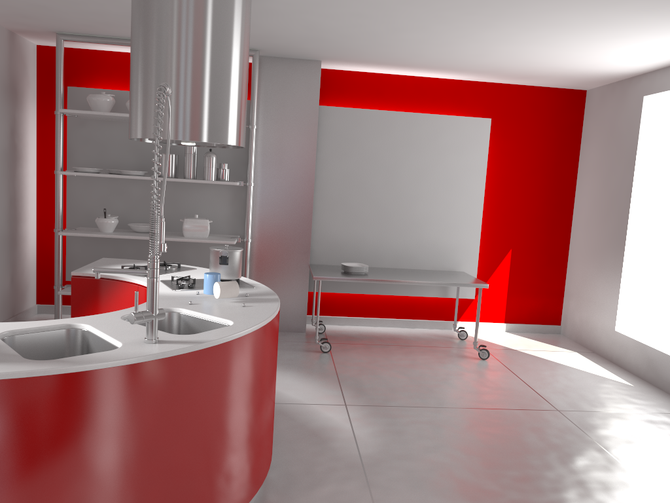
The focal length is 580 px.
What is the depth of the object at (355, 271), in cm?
529.3
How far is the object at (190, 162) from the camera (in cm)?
507.7
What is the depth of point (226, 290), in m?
2.759
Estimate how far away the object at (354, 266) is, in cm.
528.8
